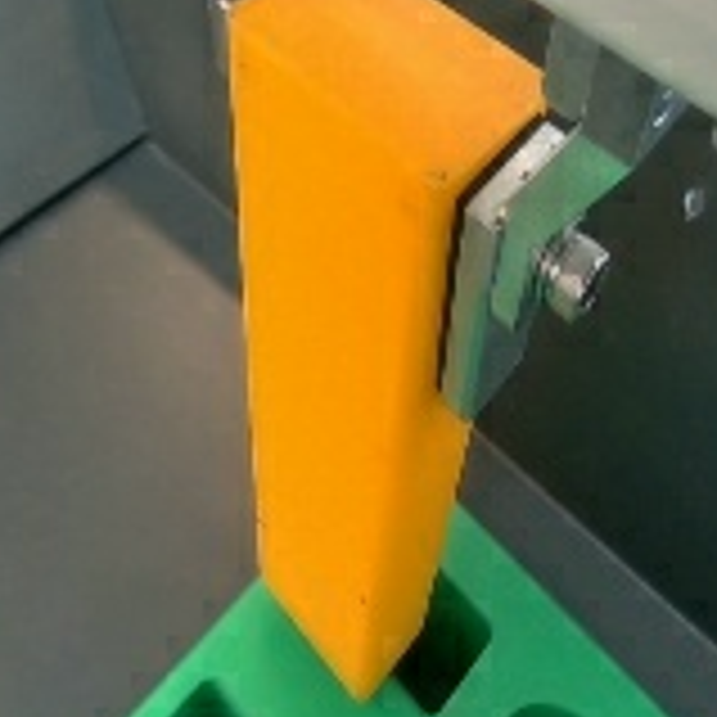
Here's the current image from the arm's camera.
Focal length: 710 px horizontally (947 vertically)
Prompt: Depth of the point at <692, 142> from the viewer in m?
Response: 0.256

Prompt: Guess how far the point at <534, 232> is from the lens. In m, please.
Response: 0.111

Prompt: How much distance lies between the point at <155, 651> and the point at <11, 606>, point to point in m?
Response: 0.068

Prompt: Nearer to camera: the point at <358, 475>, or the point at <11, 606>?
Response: point at <358, 475>

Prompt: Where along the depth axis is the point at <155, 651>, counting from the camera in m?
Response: 0.285

